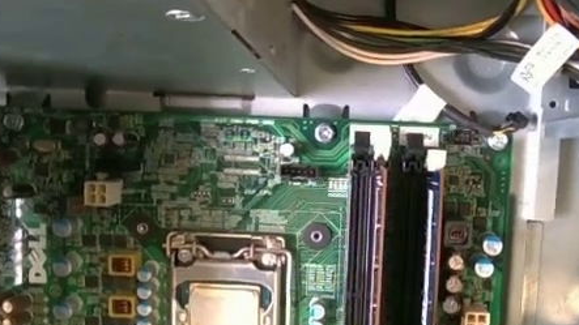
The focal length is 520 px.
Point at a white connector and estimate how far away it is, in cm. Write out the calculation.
Pixel: (98, 193)
Edges: (84, 193), (120, 193)
Size in the image = 120 - 84 = 36 px
True size ≈ 1.4 cm
Depth = focal length · true size / size in the image = 520 · 1.4 / 36 = 20.2 cm
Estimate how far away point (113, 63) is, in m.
0.15
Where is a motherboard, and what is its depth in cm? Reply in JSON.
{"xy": [181, 260], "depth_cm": 22.0}
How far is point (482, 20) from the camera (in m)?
0.22
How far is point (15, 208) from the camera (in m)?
0.22
